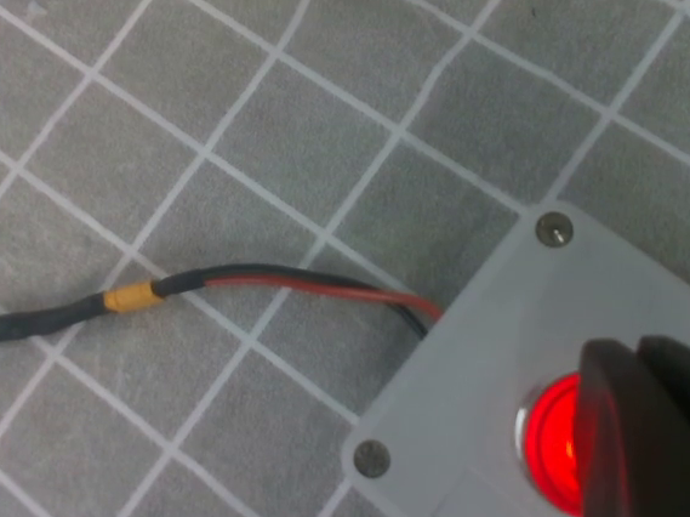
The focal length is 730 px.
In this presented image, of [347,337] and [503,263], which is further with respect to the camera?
[347,337]

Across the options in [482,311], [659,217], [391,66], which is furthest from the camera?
[391,66]

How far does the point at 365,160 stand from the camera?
225 mm

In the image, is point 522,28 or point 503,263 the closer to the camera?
point 503,263

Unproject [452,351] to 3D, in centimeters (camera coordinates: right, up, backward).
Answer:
(2.2, -1.9, -15.0)

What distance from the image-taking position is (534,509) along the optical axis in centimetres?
14.2

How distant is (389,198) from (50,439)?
12.8 centimetres

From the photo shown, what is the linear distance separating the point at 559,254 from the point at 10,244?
0.177 metres

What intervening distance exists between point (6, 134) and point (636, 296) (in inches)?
8.05

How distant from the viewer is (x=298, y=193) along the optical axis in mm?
227

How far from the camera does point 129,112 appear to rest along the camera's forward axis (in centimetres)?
24.2

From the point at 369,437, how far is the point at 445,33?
135 mm

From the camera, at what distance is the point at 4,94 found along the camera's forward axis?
0.822ft

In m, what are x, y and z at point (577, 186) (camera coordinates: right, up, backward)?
(0.067, 0.021, -0.213)

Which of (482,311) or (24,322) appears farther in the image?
(24,322)

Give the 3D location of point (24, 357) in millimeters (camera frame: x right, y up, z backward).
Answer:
(-101, -31, -234)

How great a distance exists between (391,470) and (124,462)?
108 millimetres

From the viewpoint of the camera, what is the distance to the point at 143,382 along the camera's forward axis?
22.5cm

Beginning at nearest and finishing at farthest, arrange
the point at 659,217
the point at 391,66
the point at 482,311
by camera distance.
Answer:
the point at 482,311, the point at 659,217, the point at 391,66

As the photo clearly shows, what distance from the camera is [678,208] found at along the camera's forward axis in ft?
0.681

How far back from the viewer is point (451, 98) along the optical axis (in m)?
0.224

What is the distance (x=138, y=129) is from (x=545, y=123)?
0.128 meters

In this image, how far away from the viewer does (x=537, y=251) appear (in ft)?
0.500
